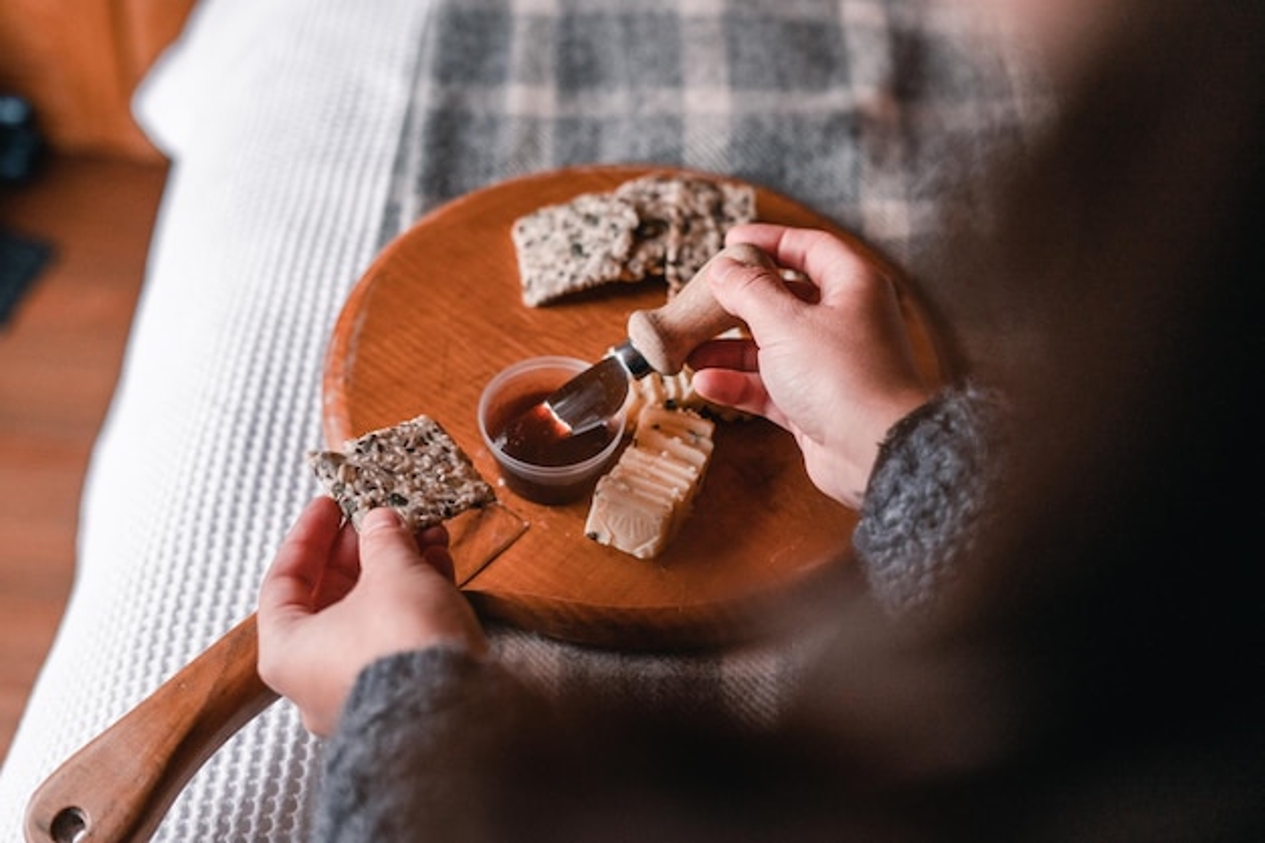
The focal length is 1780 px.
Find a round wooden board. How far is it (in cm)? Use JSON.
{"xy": [488, 330], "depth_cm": 77.5}
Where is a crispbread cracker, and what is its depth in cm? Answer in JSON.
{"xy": [403, 474], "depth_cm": 68.1}
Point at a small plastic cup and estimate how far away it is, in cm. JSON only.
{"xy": [544, 439], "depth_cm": 72.0}
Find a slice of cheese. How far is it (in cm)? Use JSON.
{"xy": [651, 482], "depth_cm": 69.9}
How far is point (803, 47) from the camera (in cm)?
97.6
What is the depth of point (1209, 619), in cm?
58.3
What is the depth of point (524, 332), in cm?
77.6
